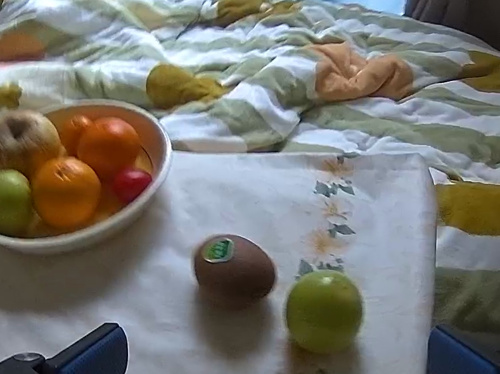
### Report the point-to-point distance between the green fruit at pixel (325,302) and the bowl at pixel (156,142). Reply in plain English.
The distance is about 22.5cm.

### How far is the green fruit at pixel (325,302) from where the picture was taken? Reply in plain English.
Somewhere near 28.0cm.

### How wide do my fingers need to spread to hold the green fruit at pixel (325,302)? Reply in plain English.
4.8cm wide.

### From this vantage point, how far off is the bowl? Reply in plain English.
That's 41.5cm.

